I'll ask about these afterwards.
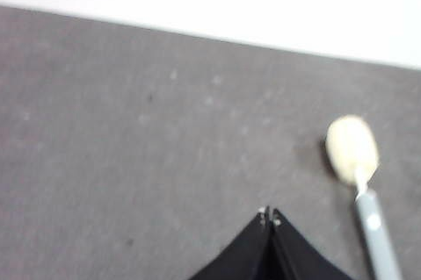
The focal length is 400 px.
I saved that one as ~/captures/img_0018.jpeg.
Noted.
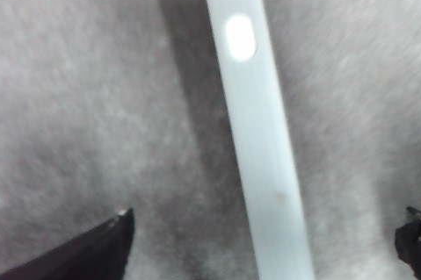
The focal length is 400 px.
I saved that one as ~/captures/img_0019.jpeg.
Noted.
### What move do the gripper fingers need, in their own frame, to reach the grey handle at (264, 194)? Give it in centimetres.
0.3 centimeters left; 0.7 centimeters up; 1.4 centimeters forward

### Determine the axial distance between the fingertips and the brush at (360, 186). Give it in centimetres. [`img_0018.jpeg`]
27.1 centimeters

